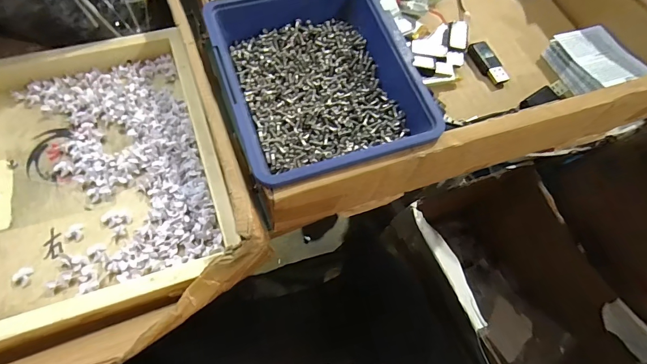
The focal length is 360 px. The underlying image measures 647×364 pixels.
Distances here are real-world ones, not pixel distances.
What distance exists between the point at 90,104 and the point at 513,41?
0.371m

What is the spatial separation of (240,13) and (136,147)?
120 millimetres

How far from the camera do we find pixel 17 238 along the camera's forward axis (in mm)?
212

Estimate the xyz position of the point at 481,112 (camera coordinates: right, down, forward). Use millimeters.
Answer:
(133, -59, 317)

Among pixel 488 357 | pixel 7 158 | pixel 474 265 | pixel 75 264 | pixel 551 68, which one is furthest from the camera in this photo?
pixel 474 265

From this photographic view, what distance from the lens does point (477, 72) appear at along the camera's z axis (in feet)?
1.065

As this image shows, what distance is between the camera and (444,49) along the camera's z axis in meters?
0.316

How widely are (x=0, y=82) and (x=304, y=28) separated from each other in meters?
0.225

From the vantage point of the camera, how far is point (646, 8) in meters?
0.308

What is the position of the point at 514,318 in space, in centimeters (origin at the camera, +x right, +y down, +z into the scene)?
(39.3, 28.3, 78.4)

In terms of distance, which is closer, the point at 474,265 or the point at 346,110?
the point at 346,110

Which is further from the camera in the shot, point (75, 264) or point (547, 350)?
point (547, 350)

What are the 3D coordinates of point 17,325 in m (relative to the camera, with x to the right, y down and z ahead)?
(-0.165, 0.077, 0.182)

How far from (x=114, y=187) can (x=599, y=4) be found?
43.4 centimetres

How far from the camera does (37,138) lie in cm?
24.1

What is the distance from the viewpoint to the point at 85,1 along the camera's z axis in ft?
0.788

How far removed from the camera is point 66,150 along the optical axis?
0.237 m

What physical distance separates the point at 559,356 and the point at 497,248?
0.322m

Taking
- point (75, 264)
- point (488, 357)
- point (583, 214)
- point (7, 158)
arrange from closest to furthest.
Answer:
point (75, 264)
point (7, 158)
point (488, 357)
point (583, 214)

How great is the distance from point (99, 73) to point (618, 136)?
2.594 feet

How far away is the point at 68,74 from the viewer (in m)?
0.260

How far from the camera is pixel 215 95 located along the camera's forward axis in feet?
0.743

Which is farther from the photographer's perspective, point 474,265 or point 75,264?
point 474,265
